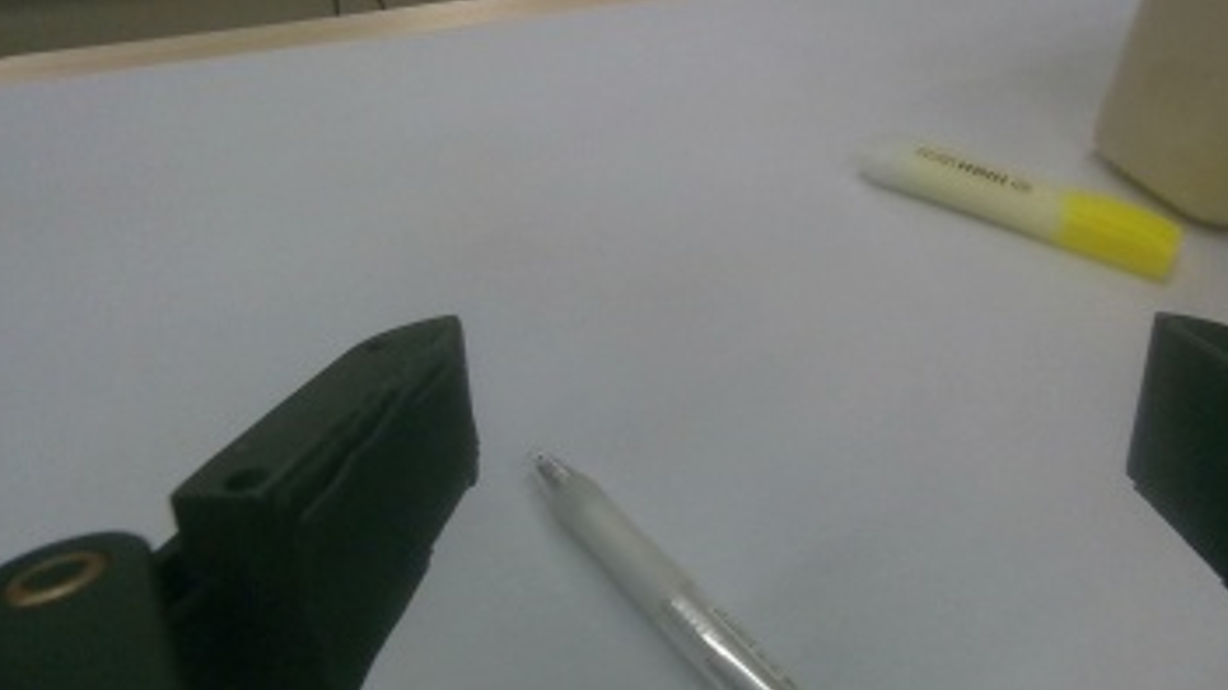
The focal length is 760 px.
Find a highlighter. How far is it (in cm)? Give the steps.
Location: (1089, 222)
Edges: (864, 149), (1173, 252)
Size in pixels = sqrt((1173 - 864)**2 + (252 - 149)**2) = 326 px
Real size ~ 11.8 cm
Distance from the camera = focal length * real size / size in pixels = 760 * 11.8 / 326 = 27.5 cm
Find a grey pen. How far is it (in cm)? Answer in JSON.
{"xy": [697, 628], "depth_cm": 16.3}
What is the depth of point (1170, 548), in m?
0.19
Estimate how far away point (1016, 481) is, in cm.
20.2
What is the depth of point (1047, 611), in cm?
17.5
